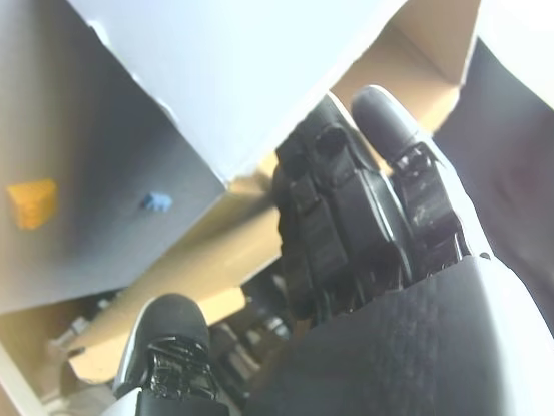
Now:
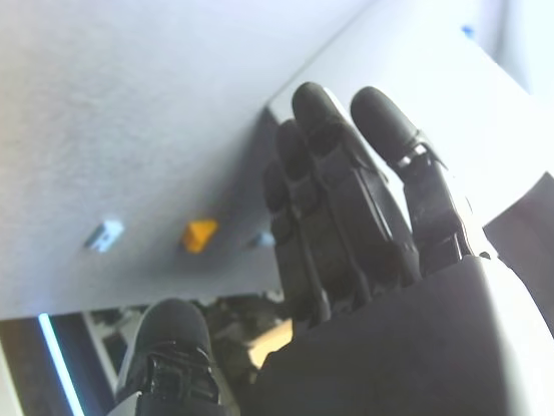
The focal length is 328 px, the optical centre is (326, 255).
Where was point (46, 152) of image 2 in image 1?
out of view
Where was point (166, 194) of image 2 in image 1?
out of view
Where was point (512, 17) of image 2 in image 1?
out of view
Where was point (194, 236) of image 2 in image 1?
[17, 204]
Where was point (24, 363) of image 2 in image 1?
out of view
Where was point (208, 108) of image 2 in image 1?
out of view
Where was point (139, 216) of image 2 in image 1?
out of view
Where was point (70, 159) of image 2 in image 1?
out of view
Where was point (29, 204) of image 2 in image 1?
out of view
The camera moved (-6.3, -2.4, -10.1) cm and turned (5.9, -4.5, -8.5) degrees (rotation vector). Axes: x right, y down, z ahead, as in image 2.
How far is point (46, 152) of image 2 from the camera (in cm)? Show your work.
Match in image 1: out of view, so can't triangulate
Estimated depth ≈ 21.0 cm
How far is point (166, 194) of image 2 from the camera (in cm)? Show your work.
Match in image 1: out of view, so can't triangulate
Estimated depth ≈ 31.0 cm
